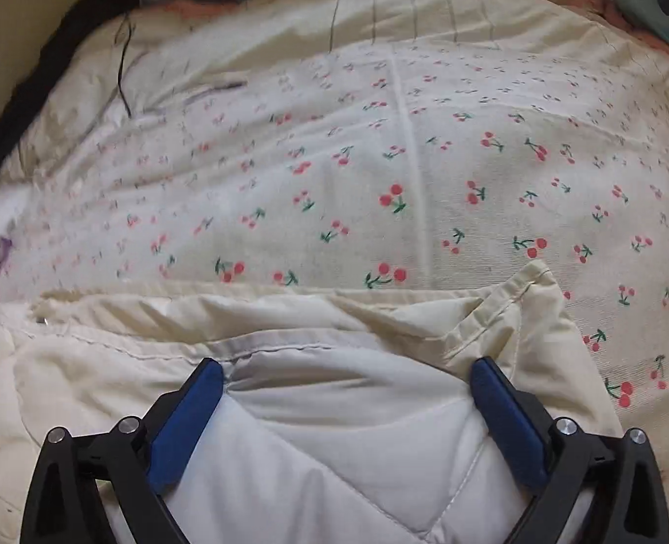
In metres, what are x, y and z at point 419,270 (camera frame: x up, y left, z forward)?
(0.001, -0.039, 0.136)

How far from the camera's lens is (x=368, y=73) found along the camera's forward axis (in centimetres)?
25.2

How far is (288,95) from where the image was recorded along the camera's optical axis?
0.867 ft

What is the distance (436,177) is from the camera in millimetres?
160

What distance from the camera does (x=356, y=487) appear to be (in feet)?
0.294

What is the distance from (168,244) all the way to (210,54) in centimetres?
36.7

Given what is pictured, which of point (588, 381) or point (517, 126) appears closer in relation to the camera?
point (588, 381)

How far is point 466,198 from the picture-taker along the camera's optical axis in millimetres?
151

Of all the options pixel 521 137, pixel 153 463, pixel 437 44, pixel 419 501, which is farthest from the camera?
pixel 437 44

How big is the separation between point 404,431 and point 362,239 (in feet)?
0.299

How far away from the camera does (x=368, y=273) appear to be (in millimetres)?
140

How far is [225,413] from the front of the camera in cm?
10.7

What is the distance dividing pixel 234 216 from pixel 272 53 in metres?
0.294

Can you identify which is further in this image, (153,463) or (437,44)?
(437,44)

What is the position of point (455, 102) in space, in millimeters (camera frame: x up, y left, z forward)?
(133, -93, 198)

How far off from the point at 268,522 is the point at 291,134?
24.7cm

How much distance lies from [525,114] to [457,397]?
212 millimetres

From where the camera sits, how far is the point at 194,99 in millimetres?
314

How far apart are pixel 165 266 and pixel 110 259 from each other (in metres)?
0.081

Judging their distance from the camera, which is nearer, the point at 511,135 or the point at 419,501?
the point at 419,501

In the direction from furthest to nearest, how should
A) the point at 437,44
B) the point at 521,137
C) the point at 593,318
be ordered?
the point at 437,44 → the point at 521,137 → the point at 593,318

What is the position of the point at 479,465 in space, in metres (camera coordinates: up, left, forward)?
(-0.070, -0.052, 0.084)

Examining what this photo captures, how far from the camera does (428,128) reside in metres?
0.183
